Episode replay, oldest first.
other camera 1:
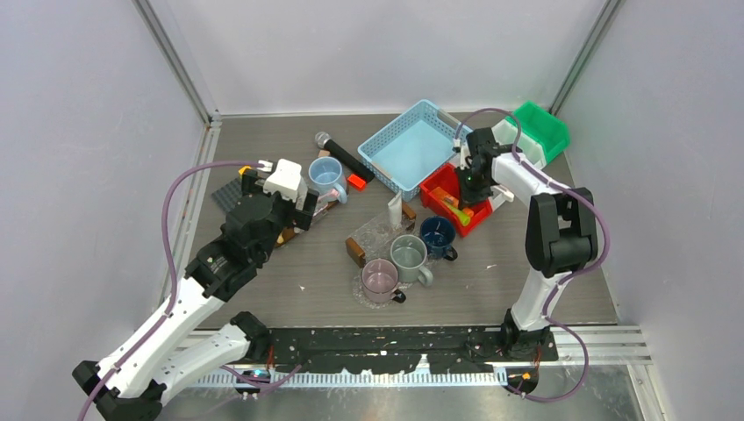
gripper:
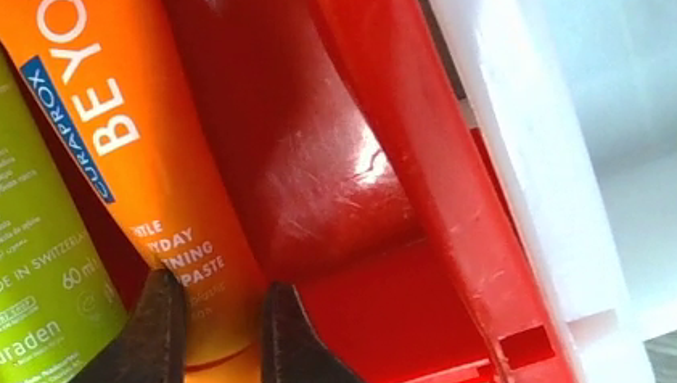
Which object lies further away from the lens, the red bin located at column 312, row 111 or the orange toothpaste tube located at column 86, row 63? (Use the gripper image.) The red bin lies farther out.
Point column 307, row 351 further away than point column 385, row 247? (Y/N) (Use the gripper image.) N
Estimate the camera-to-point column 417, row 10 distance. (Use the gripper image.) That's 83 mm.
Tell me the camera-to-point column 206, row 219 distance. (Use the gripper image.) It's 131 mm away.
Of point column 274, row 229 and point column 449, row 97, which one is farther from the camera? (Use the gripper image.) It would be point column 274, row 229.
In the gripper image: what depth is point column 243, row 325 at Somewhere near 108 mm.
